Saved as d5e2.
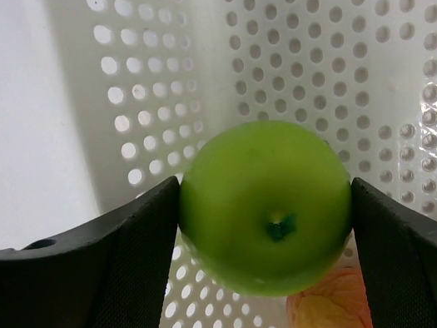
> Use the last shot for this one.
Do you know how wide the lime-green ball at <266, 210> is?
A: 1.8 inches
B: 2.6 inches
B
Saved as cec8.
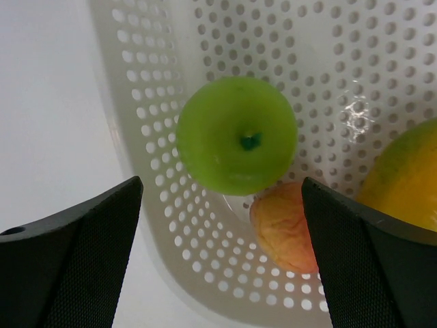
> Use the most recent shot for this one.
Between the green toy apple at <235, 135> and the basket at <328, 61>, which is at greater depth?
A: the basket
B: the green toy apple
A
